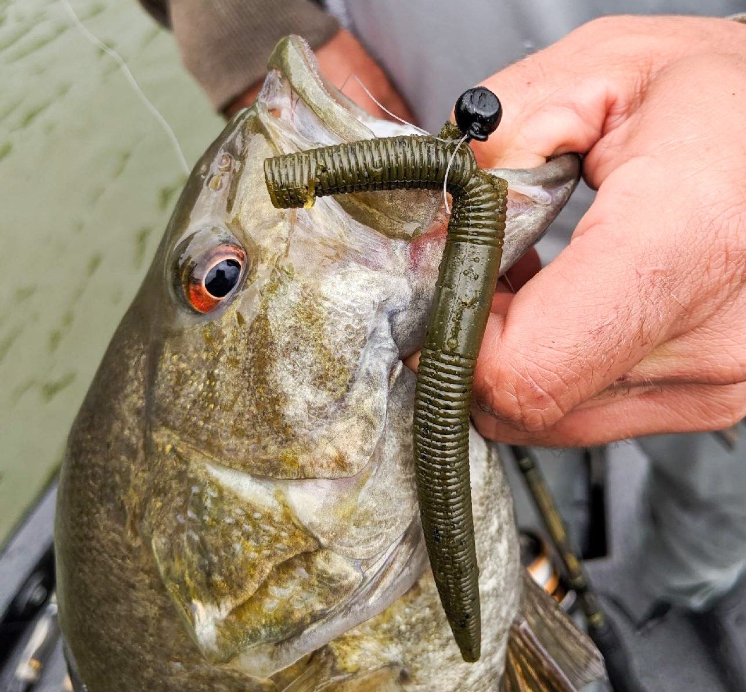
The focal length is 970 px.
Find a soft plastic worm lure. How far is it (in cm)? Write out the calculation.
Position in the image: (443, 324)
Endpoints: (411, 136), (474, 660)
Apparent size = √((474 − 411)² + (660 − 136)²) = 528 px
Real size ≈ 9.6 cm
Depth = focal length × real size / apparent size = 970 × 9.6 / 528 = 17.6 cm
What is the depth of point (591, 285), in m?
0.187
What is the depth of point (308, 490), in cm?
19.2
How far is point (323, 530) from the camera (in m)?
0.193
